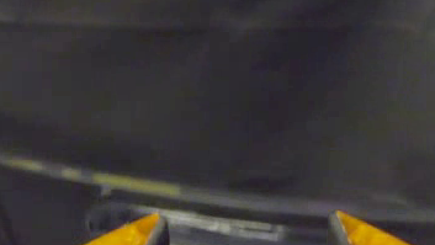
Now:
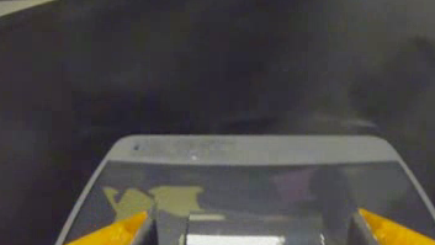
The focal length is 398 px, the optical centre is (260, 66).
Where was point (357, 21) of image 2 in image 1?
[423, 98]
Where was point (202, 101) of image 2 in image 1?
[203, 173]
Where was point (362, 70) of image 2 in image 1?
[414, 157]
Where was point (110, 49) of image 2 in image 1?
[88, 101]
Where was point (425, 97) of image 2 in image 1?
out of view
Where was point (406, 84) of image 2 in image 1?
out of view
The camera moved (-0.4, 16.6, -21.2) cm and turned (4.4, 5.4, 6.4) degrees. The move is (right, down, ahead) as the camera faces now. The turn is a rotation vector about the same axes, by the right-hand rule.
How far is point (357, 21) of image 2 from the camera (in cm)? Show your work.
In image 1: (423, 98)
Lens distortion: too large to triangulate
Estimated depth ≈ 74.2 cm
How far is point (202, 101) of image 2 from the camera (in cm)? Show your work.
In image 1: (203, 173)
Lens distortion: too large to triangulate
Estimated depth ≈ 77.7 cm
